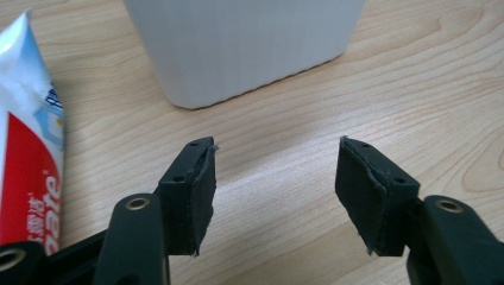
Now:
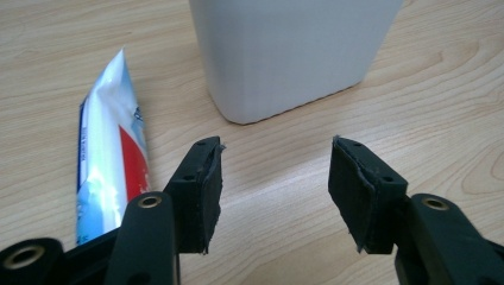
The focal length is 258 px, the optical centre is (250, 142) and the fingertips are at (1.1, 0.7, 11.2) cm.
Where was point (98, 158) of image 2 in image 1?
out of view
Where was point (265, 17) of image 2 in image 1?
out of view
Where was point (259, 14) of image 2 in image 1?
out of view
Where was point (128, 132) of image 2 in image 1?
[26, 121]
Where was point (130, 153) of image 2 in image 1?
[24, 149]
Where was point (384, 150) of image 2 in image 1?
[367, 138]
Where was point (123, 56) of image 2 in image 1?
[25, 22]
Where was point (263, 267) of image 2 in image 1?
out of view
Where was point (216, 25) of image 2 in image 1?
out of view
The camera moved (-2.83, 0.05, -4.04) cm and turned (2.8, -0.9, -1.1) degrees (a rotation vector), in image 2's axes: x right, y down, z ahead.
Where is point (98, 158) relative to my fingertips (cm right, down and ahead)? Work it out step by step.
Same point in image 1: out of view, so can't triangulate
Depth ≈ 14.3 cm
Right of the camera = (x - centre x) · depth / focal length = (98 - 250) · 14.3 / 258 = -8.4 cm
Down from the camera = (y - centre y) · depth / focal length = (158 - 142) · 14.3 / 258 = 0.9 cm
From the fingertips = (right, down, depth) - fingertips = (-8.4, 0.9, 14.3) - (1.1, 0.7, 11.2) = (-9.5, 0.2, 3.1) cm
Is that point where the fingertips would close? no
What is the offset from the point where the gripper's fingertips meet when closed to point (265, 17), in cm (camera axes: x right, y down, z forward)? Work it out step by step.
Same point in image 1: out of view, so can't triangulate
Depth ≈ 13.4 cm
Right of the camera = (x - centre x) · depth / focal length = (265 - 250) · 13.4 / 258 = 0.8 cm
Down from the camera = (y - centre y) · depth / focal length = (17 - 142) · 13.4 / 258 = -6.5 cm
From the fingertips = (right, down, depth) - fingertips = (0.8, -6.5, 13.4) - (1.1, 0.7, 11.2) = (-0.3, -7.2, 2.2) cm
Is that point where the fingertips would close? no
